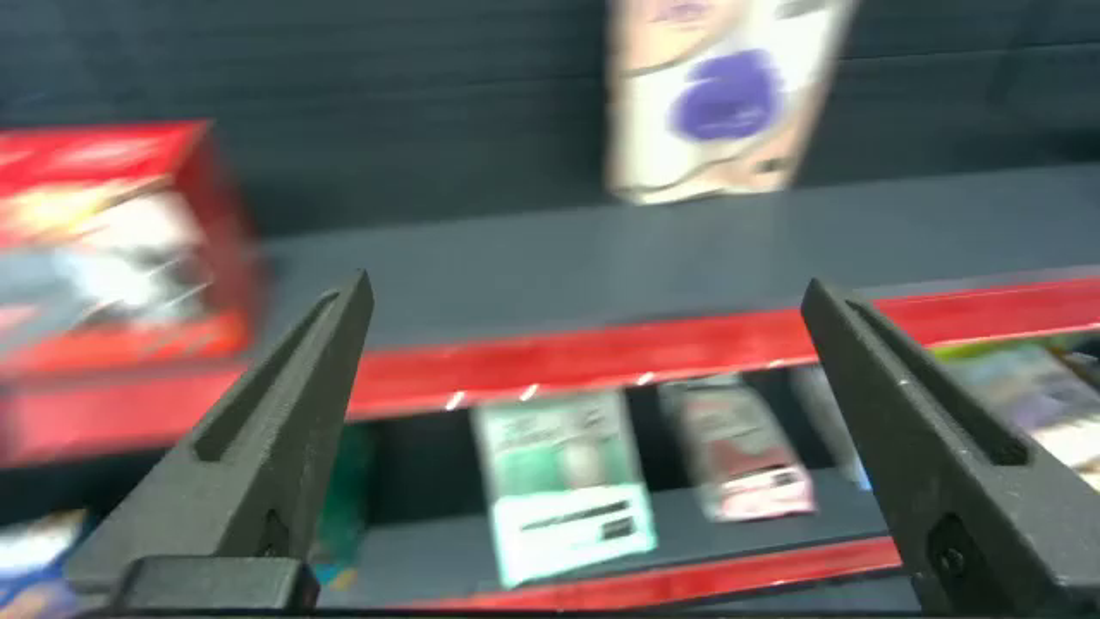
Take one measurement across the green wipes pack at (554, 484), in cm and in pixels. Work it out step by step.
Real size ≈ 17.4 cm
Edges: (489, 497), (638, 469)
Size in the image = √((638 − 489)² + (497 − 469)²) = 152 px
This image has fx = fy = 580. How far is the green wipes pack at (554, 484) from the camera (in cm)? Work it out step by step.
Distance = focal length × real size / size in the image = 580 × 17.4 / 152 = 66.4 cm
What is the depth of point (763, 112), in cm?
42.1
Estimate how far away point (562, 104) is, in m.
0.59
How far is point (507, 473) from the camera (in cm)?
65.2
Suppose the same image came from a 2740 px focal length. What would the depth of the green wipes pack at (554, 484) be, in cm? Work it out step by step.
Distance = focal length × real size / size in the image = 2740 × 17.4 / 152 = 313.7 cm
